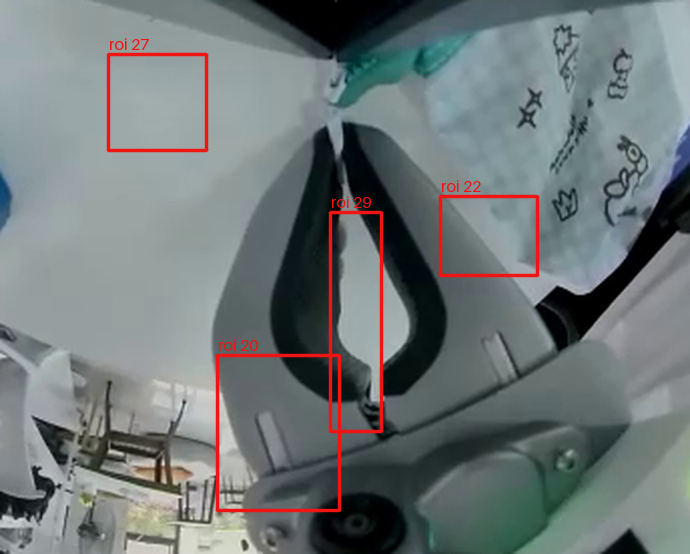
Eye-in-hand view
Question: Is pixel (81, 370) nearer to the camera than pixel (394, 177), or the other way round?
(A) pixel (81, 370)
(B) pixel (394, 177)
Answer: B

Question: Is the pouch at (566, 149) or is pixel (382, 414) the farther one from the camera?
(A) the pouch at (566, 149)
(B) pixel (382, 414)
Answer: A

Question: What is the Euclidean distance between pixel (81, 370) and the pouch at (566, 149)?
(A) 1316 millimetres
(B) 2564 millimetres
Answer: B

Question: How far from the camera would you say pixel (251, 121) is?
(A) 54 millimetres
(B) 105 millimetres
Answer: B

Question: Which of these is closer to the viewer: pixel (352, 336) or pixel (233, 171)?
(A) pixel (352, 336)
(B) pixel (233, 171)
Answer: B

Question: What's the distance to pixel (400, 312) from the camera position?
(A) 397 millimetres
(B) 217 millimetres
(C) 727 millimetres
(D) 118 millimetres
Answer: B

